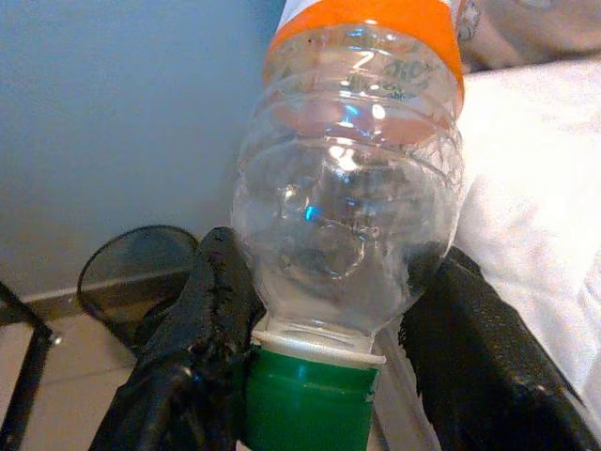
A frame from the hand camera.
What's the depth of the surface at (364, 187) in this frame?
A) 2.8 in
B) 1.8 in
A)
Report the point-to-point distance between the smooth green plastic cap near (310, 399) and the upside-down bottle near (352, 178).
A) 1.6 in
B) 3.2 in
A)
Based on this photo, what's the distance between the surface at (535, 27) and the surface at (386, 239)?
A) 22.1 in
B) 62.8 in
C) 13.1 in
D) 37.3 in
A)
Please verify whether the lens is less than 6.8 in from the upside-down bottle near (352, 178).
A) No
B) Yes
B)
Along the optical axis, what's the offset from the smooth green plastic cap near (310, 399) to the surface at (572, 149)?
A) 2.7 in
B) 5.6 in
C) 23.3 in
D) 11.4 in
D)
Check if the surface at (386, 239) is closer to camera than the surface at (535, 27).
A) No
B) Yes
B)
